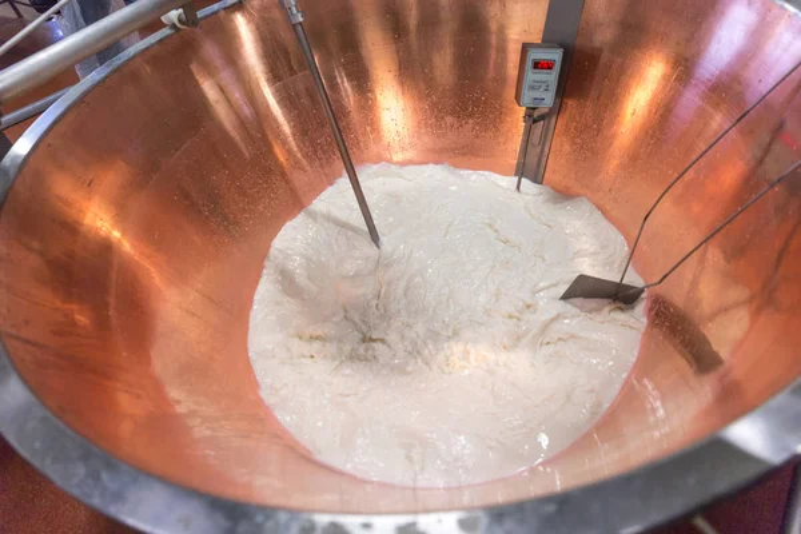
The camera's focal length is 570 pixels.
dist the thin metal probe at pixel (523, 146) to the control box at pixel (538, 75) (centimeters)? 18.5 cm
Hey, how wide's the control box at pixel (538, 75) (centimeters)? 8.5 cm
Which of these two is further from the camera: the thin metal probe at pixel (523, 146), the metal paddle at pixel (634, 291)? the thin metal probe
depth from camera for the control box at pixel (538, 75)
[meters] 1.182 m
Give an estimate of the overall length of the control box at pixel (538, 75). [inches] 5.3 in
